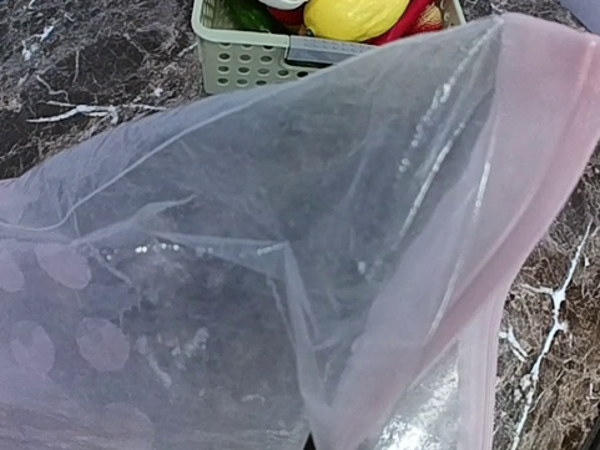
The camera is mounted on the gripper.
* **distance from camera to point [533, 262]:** 33.5 cm.
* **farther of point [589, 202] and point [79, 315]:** Point [589, 202].
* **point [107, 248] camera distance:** 27.5 cm.
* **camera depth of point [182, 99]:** 32.6 cm.
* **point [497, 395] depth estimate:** 29.3 cm.
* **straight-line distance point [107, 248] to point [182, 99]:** 13.3 cm.
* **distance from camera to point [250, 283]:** 26.7 cm.
